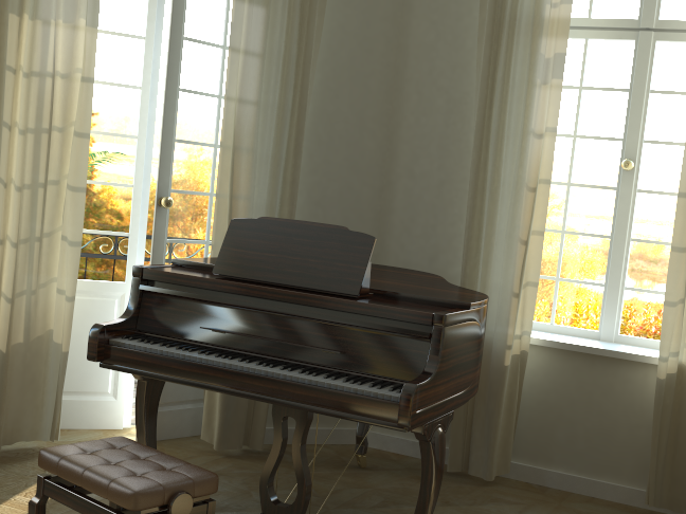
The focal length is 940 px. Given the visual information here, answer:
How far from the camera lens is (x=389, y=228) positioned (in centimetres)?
583

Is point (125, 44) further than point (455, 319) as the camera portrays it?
Yes

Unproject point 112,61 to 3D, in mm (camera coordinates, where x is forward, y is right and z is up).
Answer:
(5596, -1333, 1133)

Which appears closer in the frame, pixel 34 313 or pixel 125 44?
pixel 34 313

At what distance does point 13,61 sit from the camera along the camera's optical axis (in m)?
4.97

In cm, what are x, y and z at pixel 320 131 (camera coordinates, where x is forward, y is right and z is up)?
(569, -13, 75)

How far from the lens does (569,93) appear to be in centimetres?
562

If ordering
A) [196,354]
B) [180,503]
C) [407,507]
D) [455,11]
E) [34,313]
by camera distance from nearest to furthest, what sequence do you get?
[180,503]
[196,354]
[407,507]
[34,313]
[455,11]

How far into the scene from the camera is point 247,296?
405 centimetres

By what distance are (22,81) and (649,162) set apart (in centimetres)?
348

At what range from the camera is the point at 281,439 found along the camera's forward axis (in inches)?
166

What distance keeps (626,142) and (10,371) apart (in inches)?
145

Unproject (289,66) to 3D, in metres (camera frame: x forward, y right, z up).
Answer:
(5.40, -0.30, 1.09)

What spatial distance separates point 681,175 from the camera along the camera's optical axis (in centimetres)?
486

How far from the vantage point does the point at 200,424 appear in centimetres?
582

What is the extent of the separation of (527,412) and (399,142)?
1.82m

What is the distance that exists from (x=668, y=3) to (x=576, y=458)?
8.79 ft

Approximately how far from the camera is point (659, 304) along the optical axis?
5395 mm

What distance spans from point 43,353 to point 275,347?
190cm

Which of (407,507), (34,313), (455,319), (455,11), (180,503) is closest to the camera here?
(180,503)

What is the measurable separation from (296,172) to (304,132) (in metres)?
0.23

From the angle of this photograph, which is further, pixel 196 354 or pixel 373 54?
pixel 373 54

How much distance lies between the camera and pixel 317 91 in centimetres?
566
